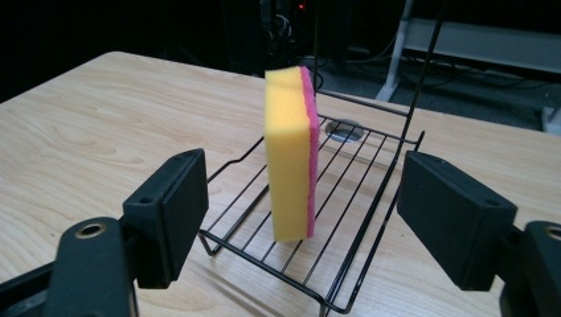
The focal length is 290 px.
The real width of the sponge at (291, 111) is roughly 1.1 inches.
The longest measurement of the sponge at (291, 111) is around 4.8 inches.
